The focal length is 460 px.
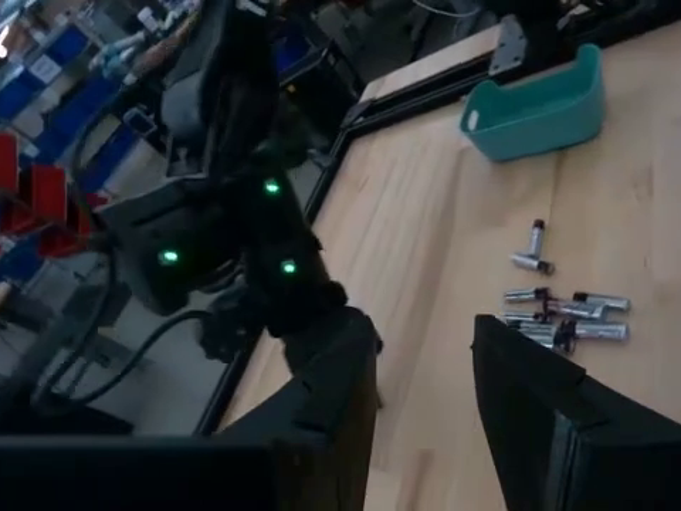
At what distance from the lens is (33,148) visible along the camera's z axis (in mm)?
4842

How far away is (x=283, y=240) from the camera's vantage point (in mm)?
330

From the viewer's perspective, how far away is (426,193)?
602 mm

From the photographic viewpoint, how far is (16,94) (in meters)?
4.820

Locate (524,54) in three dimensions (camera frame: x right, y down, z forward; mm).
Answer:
(247, -269, 599)

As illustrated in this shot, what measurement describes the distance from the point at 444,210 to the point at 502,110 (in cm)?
15.6

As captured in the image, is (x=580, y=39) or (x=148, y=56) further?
(x=148, y=56)

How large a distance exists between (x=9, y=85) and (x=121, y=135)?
1058 millimetres

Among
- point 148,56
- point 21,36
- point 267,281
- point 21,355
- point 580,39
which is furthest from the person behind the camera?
point 21,36

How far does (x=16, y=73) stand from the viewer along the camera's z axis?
4.825 metres

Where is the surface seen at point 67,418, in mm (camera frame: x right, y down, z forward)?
(-1276, 763, 2227)

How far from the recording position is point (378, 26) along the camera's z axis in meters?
3.562

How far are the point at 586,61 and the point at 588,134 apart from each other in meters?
0.087

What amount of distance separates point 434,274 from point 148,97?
4.001 m

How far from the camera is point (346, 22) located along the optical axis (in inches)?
143.10

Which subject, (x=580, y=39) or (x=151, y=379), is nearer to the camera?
(x=580, y=39)

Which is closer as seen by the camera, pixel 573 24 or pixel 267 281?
pixel 267 281

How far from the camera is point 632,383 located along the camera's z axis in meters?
0.312

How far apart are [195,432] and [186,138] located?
0.409 meters

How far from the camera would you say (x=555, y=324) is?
1.213ft

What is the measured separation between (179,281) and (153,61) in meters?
3.785

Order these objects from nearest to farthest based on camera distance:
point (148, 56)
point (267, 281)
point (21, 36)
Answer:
point (267, 281), point (148, 56), point (21, 36)

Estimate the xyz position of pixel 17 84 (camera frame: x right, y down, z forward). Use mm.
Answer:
(-3229, -1716, 4831)
